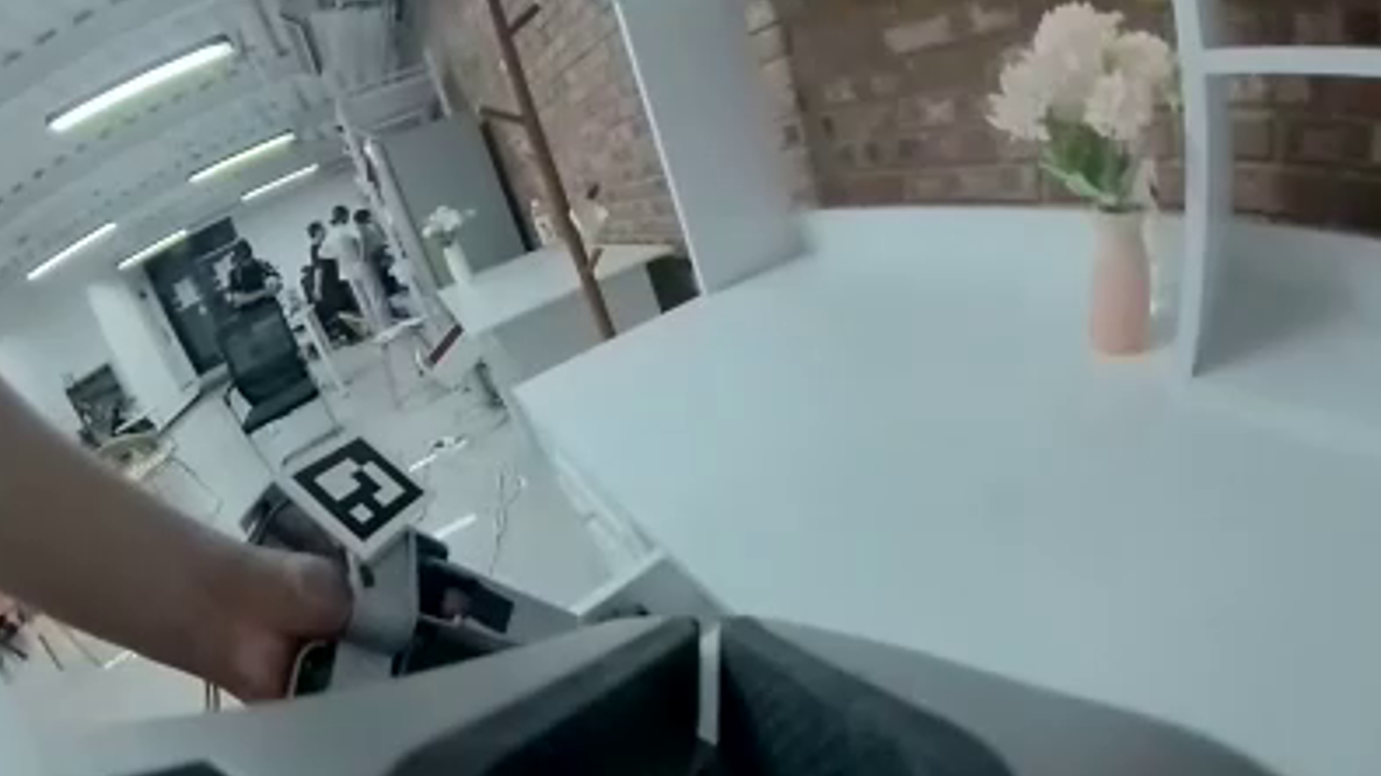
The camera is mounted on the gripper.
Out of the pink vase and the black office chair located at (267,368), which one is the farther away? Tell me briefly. The black office chair, I'd say.
